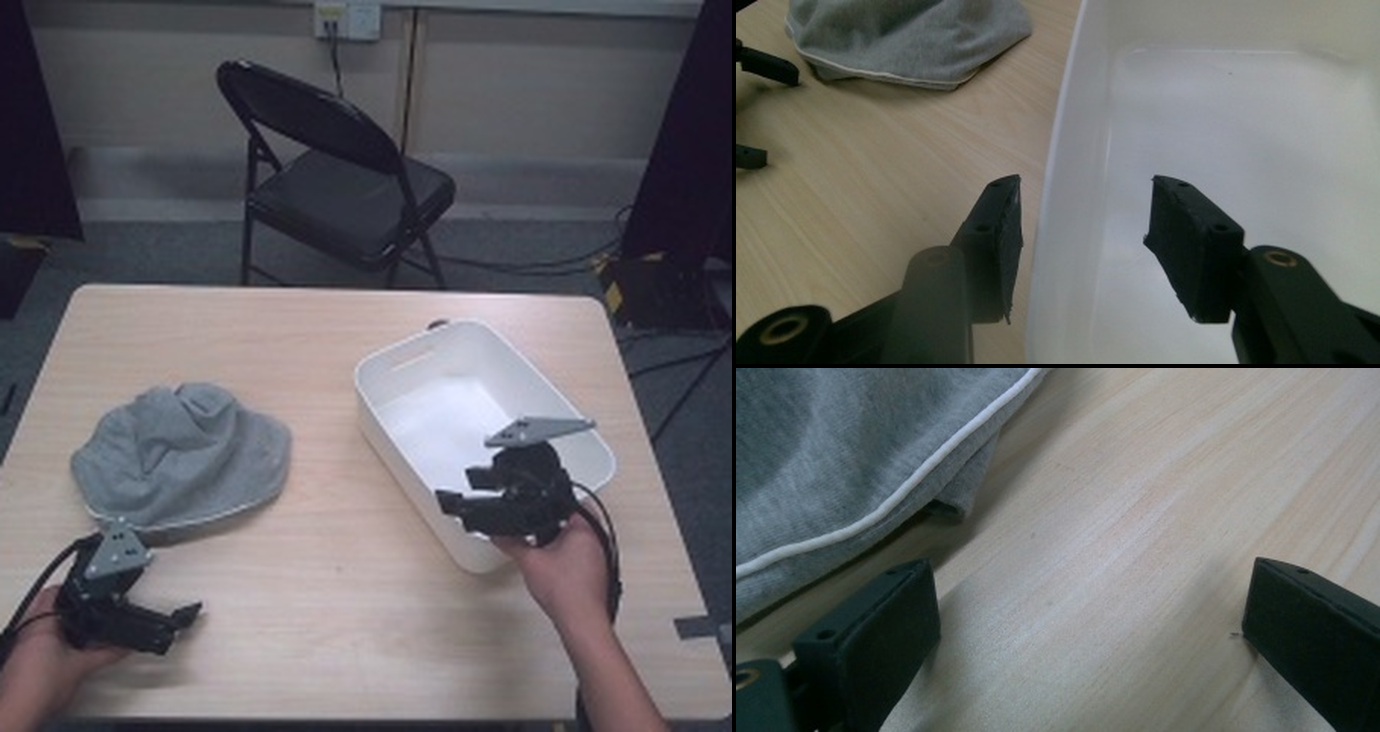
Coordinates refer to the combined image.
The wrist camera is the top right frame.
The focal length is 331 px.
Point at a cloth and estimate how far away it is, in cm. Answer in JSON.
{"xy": [911, 35], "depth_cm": 26.6}
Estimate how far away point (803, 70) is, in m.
0.324
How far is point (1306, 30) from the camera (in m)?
0.249
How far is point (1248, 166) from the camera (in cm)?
21.7
